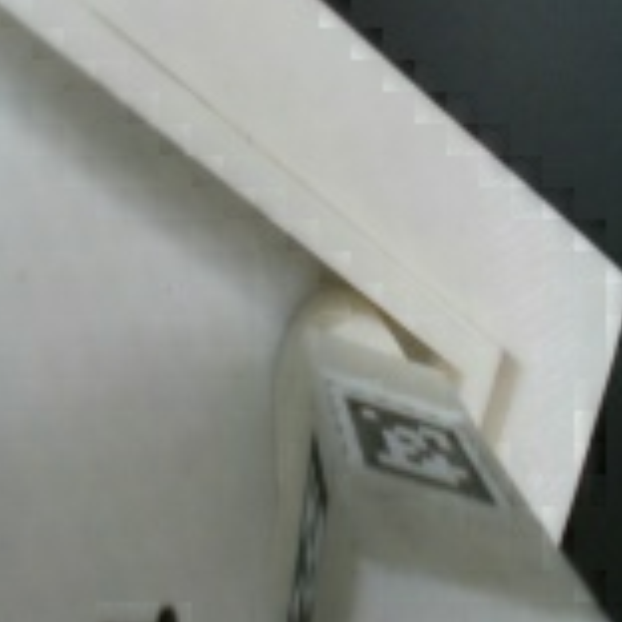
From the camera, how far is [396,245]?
0.444ft

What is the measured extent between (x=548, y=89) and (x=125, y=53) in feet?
0.345

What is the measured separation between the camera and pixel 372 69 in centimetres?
13.1

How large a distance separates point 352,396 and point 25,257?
89 millimetres

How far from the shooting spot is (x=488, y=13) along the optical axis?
0.525ft

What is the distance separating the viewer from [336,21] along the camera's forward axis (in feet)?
0.424

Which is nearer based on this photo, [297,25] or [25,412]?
[297,25]

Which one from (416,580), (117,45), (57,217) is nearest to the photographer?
(416,580)

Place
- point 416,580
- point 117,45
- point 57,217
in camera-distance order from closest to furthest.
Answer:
point 416,580, point 117,45, point 57,217

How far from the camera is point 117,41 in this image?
0.414 feet

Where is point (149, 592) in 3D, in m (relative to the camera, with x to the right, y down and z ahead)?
(-0.041, 0.041, 0.165)

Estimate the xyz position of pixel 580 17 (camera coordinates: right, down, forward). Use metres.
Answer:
(0.071, -0.043, 0.162)

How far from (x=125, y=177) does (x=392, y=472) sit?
92 mm

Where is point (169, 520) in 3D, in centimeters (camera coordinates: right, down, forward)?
(-3.6, 3.0, 16.3)

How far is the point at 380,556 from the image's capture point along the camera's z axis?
0.069 m

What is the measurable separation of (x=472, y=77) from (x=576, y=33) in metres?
0.029

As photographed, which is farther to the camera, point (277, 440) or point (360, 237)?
point (277, 440)

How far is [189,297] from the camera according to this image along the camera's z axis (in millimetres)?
158

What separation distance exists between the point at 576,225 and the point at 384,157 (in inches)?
2.61

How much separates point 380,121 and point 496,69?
0.046 metres

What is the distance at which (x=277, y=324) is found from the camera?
0.161 metres

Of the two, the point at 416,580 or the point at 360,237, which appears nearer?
the point at 416,580

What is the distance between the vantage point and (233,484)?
164mm
